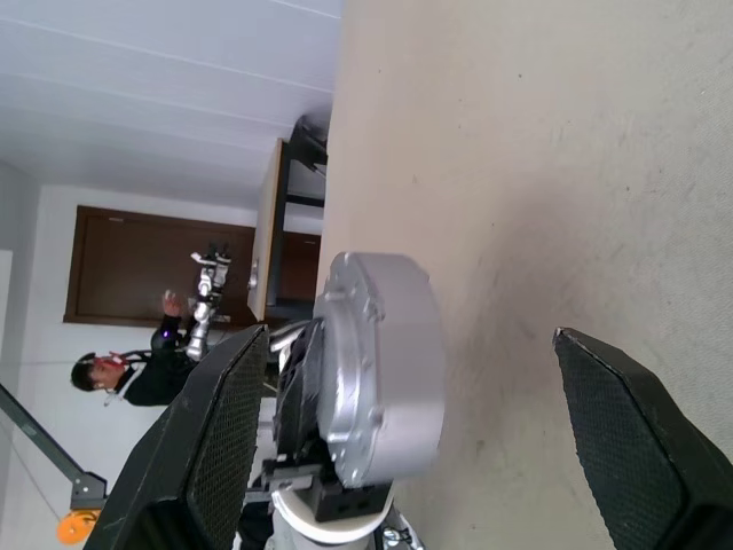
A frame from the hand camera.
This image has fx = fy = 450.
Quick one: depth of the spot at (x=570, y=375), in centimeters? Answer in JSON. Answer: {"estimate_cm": 9.7}
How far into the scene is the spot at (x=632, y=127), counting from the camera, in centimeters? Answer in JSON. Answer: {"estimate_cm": 16.8}
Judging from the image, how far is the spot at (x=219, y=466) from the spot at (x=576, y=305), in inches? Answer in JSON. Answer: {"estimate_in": 6.4}
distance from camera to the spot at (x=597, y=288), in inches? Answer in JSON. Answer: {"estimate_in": 7.0}
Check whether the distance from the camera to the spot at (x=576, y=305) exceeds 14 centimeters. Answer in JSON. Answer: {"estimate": true}
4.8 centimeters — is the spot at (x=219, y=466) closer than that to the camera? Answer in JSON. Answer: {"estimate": false}
